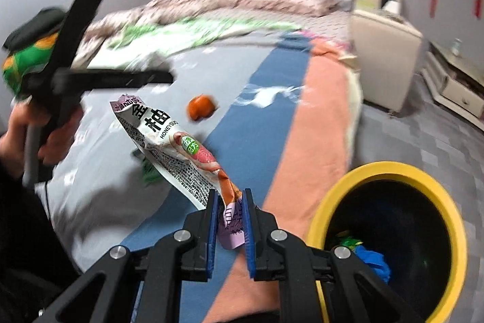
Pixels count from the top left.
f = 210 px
(1) If the lens is focused on the orange at [200, 106], should I tell the photographer to turn the focus farther or nearer to sharpen the long honey-pomelo snack wrapper?
Solution: nearer
(2) Sorting the image centre and the long honey-pomelo snack wrapper by x ascending, which comes first, the centre or the object?
Solution: the object
